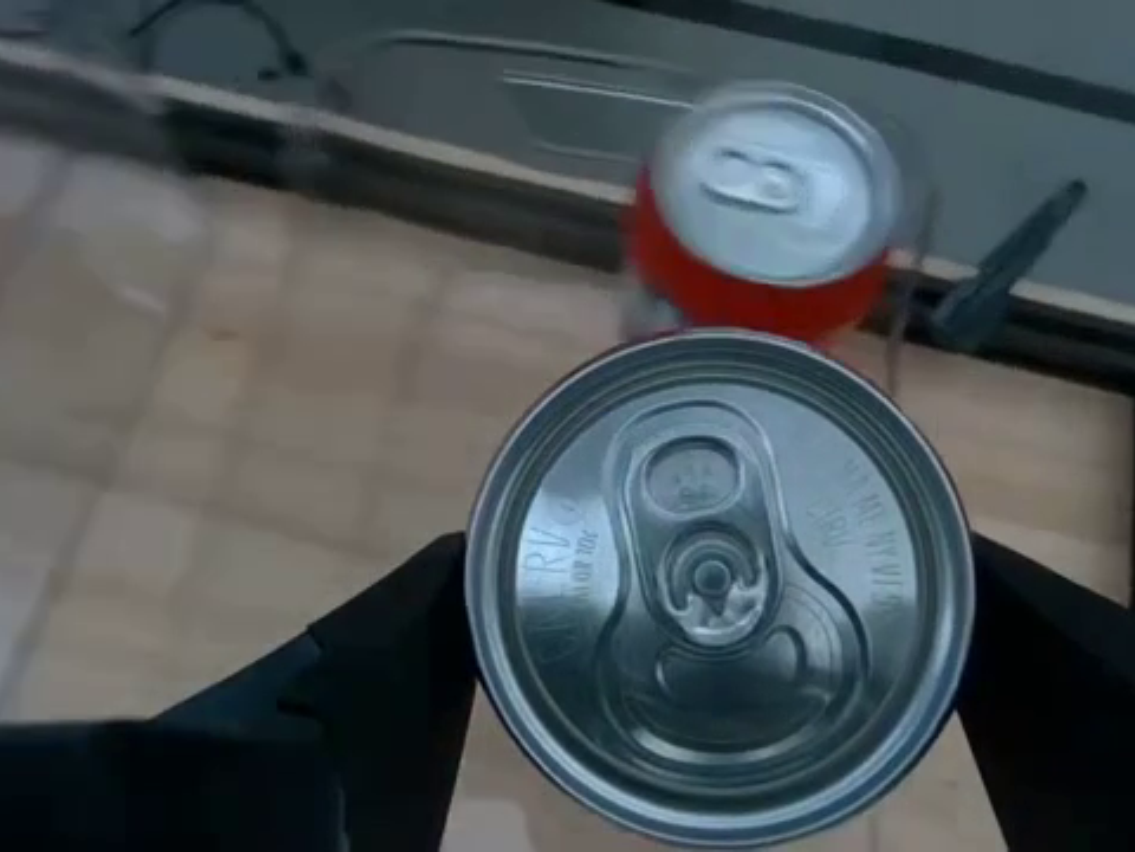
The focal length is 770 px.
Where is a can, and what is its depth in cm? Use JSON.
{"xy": [720, 566], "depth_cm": 8.7}
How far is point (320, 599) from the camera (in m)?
0.267
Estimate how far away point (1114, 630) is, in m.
0.072
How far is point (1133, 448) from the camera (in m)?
0.297
